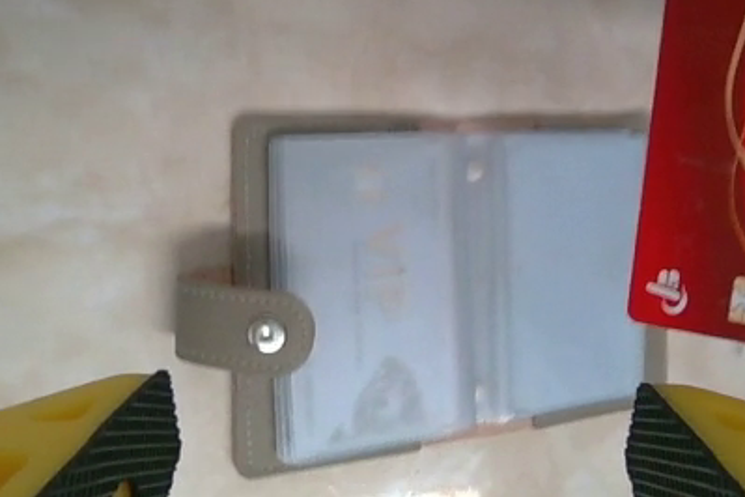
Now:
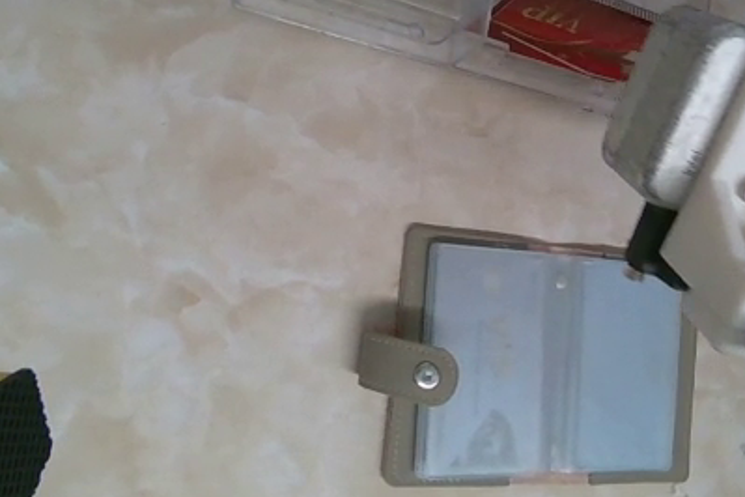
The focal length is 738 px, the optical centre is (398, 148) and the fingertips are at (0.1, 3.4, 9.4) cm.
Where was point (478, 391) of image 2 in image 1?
[362, 336]
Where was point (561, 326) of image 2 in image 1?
[478, 230]
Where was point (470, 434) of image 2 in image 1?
[355, 394]
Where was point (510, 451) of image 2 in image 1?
[415, 407]
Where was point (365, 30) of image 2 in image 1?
out of view
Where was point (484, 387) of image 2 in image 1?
[370, 330]
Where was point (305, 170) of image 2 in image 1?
[56, 52]
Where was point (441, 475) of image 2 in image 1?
[318, 454]
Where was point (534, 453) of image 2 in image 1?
[451, 404]
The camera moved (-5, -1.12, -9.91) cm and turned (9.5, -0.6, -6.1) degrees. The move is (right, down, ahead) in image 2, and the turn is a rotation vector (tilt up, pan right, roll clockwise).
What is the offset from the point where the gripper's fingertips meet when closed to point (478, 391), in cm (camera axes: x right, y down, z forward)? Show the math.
In image 1: (362, 336)
Lens distortion: small
Corrected for the turn = (362, 336) rotated by (-9.5, 0.6, 6.1) degrees = (340, 468)
Parallax in x = 340 - 478 = -138 px
Pixels from centre = 340 - 398 = -58 px
Depth = (focal length · move right - pixels from centre · move ahead) / parallax = (738 · (-5) - (-58) · (-9.91)) / (-138) = (-3690 - 574.78) / (-138) = -4264.78 / (-138) = 30.9 cm
Right of the camera = (x - centre x) · depth / focal length = (478 - 398) · 30.9 / 738 = 3.3 cm
Down from the camera = (y - centre y) · depth / focal length = (391 - 148) · 30.9 / 738 = 10.2 cm
From the fingertips = (right, down, depth) - fingertips = (3.3, 10.2, 30.9) - (0.1, 3.4, 9.4) = (3.2, 6.8, 21.5) cm
If I closed now, would that point be between the fingertips? no
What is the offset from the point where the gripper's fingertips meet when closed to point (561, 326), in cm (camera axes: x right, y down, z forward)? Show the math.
In image 1: (478, 230)
Lens distortion: small
Corrected for the turn = (478, 230) rotated by (-9.5, 0.6, 6.1) degrees = (473, 366)
Parallax in x = 473 - 561 = -88 px
Pixels from centre = 473 - 398 = 75 px
Depth = (focal length · move right - pixels from centre · move ahead) / parallax = (738 · (-5) - 75 · (-9.91)) / (-88) = (-3690 - (-743.25)) / (-88) = -2946.75 / (-88) = 33.5 cm
Right of the camera = (x - centre x) · depth / focal length = (561 - 398) · 33.5 / 738 = 7.4 cm
Down from the camera = (y - centre y) · depth / focal length = (326 - 148) · 33.5 / 738 = 8.1 cm
From the fingertips = (right, down, depth) - fingertips = (7.4, 8.1, 33.5) - (0.1, 3.4, 9.4) = (7.3, 4.7, 24.1) cm
If I closed now, would that point be between the fingertips? no
